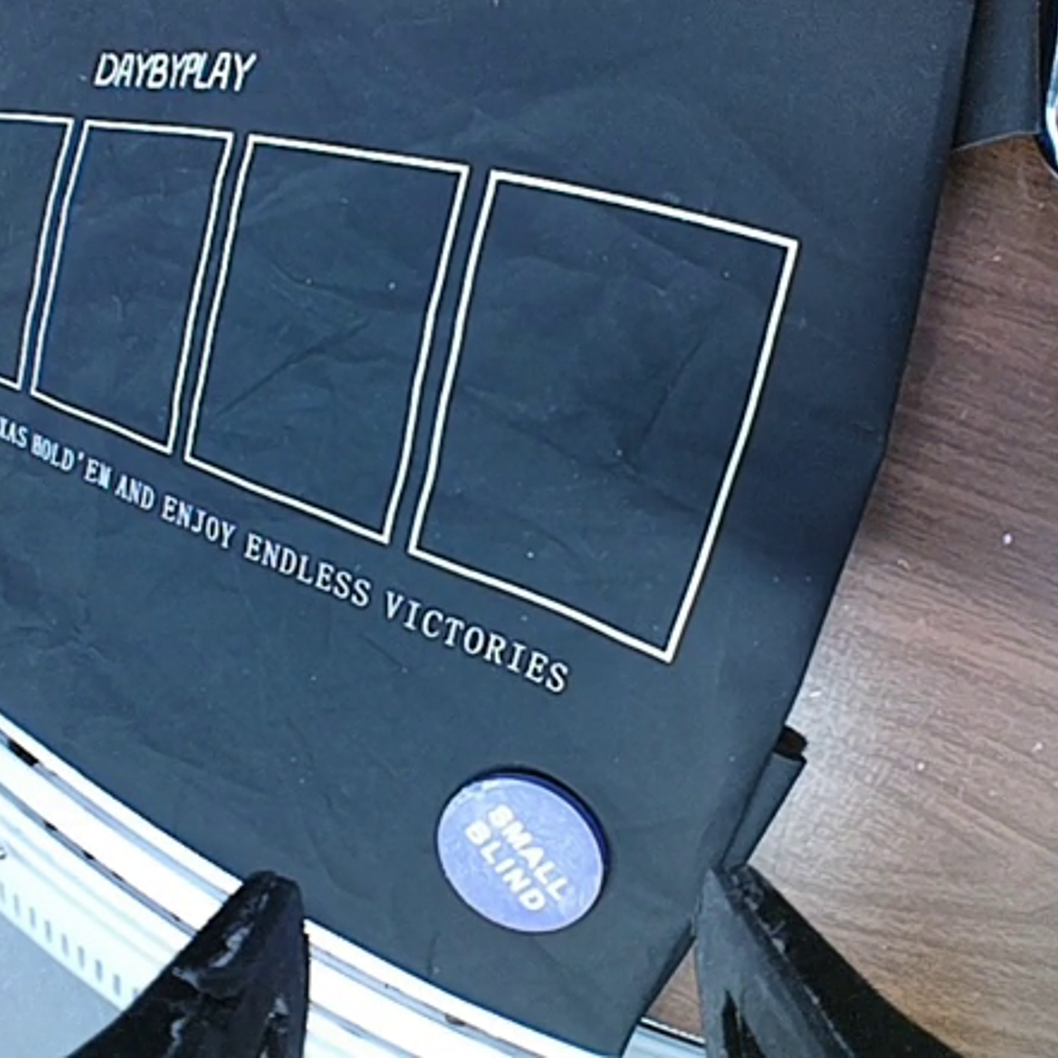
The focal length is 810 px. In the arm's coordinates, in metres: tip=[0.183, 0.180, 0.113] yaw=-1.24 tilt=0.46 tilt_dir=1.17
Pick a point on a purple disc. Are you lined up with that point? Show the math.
Purple disc: pixel (520, 848)
Spot straight below the gripper: (642, 670)
Offset right in the image ≈ -0.030 m
Offset up in the image ≈ -0.053 m
Image right, in the arm's axes = (cos(yaw), sin(yaw)) = (cos(-1.24), sin(-1.24)) = (0.325, -0.946)
Image up, in the arm's axes = (-sin(yaw), cos(yaw)) = (0.946, 0.325)
Move = offset right × image right + offset up × image up = -0.030 × (0.325, -0.946) + (-0.053) × (0.946, 0.325) = (-0.060, 0.011) m
Goal = tip + move = (0.183, 0.180) + (-0.060, 0.011) = (0.123, 0.191) m
Distance to move = √((-0.060)² + 0.011²) = 0.061 m
Lined up (within 0.02 m)? 0.061 ≥ 0.02, so no
